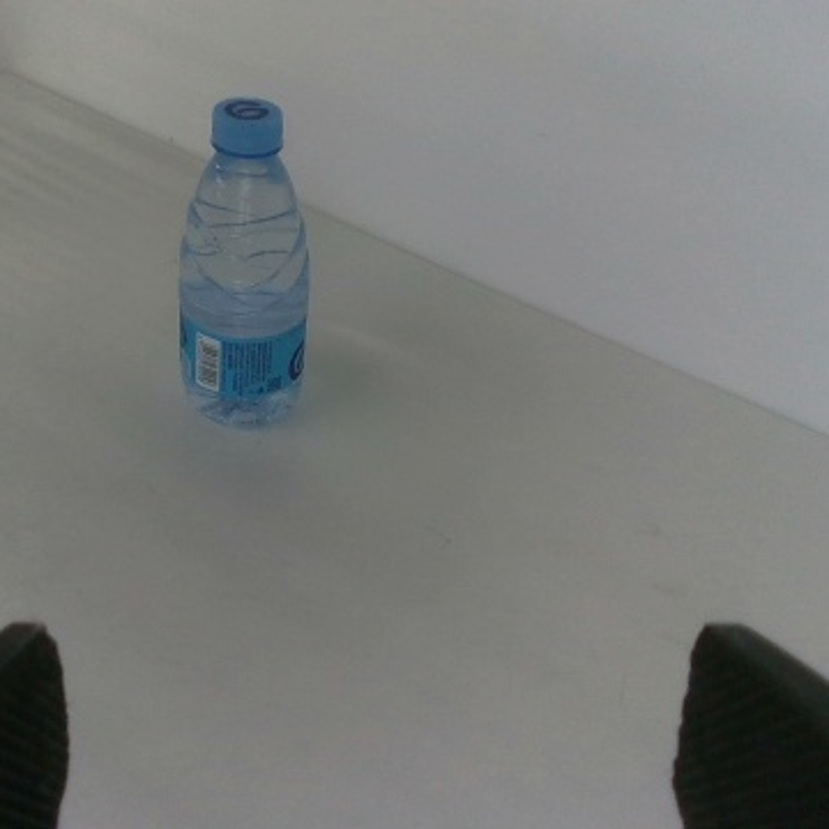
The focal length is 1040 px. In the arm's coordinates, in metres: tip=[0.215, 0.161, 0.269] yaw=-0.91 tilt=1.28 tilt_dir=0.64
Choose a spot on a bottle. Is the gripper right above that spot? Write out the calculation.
Bottle: pixel (245, 263)
Spot straight below the gripper: below the image
Error right in the image ≈ -0.035 m
Error up in the image ≈ 0.349 m
Image right, in the arm's axes = (cos(yaw), sin(yaw)) = (cos(-0.91), sin(-0.91)) = (0.614, -0.790)
Image up, in the arm's axes = (-sin(yaw), cos(yaw)) = (0.790, 0.614)
Move = error right * image right + error up * image up = -0.035 * (0.614, -0.790) + 0.349 * (0.790, 0.614) = (0.254, 0.242) m
New position = tip + move = (0.215, 0.161) + (0.254, 0.242) = (0.469, 0.403) m
Distance to move = sqrt(0.254^2 + 0.242^2) = 0.351 m
Lined up (within 0.02 m)? 0.351 >= 0.02, so no
